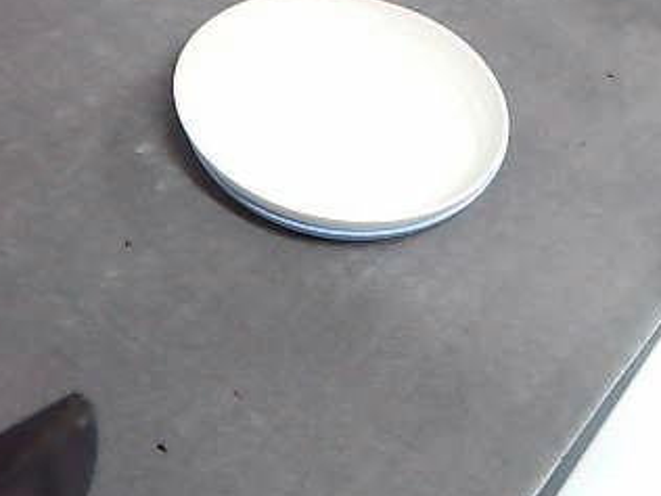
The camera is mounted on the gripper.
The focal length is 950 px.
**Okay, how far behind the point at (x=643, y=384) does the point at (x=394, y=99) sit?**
9.7 centimeters

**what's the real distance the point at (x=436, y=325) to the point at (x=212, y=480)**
14.3 centimeters

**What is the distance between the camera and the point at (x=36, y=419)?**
12.0 centimeters

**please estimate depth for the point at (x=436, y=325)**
52.8 centimeters

